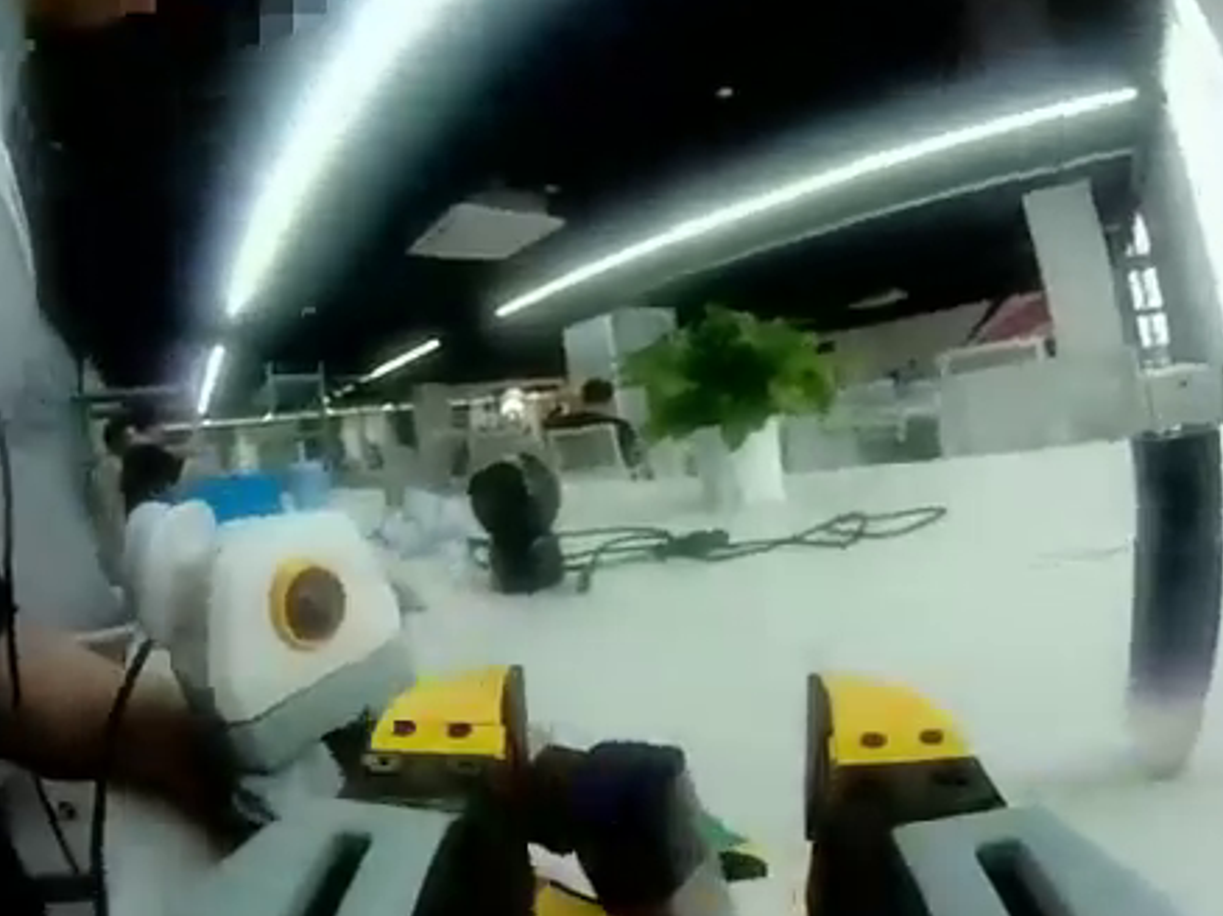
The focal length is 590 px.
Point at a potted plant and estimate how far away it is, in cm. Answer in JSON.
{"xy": [721, 381], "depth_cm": 87.8}
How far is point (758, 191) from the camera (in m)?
4.111
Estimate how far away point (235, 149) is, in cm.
234.2
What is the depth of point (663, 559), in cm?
63.8
